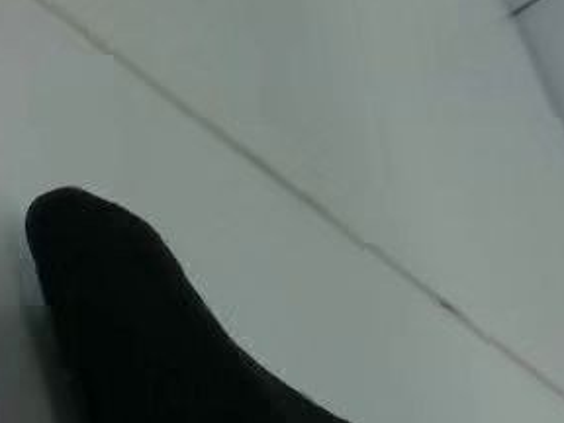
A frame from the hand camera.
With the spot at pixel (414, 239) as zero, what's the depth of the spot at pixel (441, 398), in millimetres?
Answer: about -75 millimeters
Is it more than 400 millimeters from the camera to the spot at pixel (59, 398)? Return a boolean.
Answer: false
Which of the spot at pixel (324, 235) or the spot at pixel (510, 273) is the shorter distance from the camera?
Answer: the spot at pixel (324, 235)
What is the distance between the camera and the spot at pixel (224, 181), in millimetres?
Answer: about 393 millimeters
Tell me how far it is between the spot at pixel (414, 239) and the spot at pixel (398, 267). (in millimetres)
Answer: about 41 millimeters
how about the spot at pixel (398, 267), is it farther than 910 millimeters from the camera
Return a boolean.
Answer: false
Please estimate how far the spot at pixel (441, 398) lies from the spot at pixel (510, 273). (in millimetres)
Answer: about 202 millimeters
